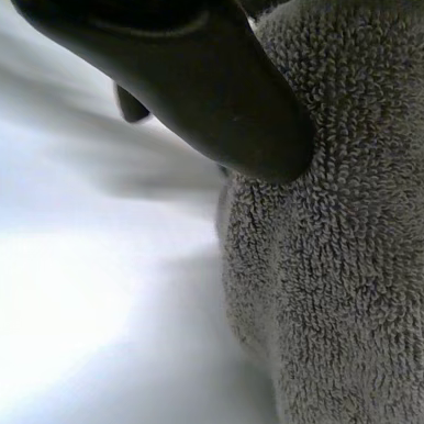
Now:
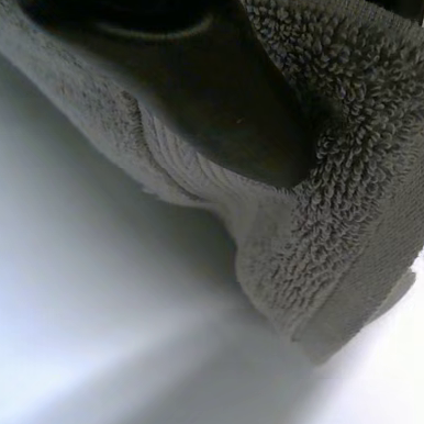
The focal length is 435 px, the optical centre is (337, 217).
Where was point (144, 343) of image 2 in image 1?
out of view
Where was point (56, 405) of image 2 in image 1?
out of view
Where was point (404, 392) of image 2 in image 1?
out of view
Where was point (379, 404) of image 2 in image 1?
out of view
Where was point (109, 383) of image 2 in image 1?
out of view
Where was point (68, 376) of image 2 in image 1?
out of view
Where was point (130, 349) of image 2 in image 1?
out of view
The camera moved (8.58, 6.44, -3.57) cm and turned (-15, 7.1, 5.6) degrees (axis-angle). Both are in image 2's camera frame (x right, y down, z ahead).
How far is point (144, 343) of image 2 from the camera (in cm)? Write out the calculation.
In image 1: out of view, so can't triangulate
Depth ≈ 22.8 cm
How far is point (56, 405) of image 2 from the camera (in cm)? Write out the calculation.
In image 1: out of view, so can't triangulate
Depth ≈ 18.7 cm
